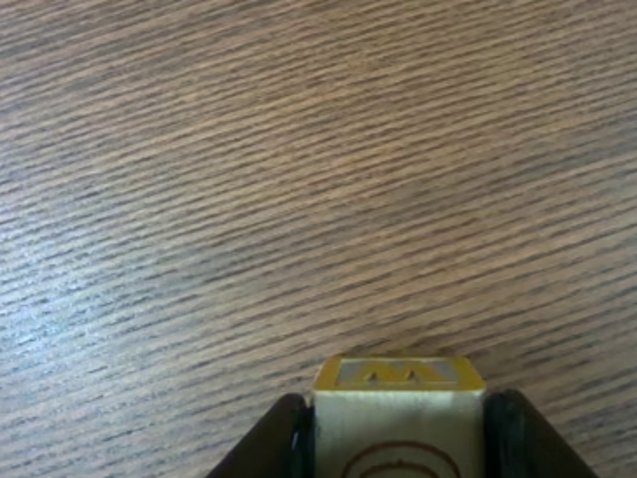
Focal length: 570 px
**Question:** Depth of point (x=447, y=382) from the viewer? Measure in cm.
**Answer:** It's roughly 9.3 centimeters from the lens.

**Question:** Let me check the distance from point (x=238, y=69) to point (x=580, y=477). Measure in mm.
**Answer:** Approximately 104 millimeters.

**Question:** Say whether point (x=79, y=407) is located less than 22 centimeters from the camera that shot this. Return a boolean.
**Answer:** true

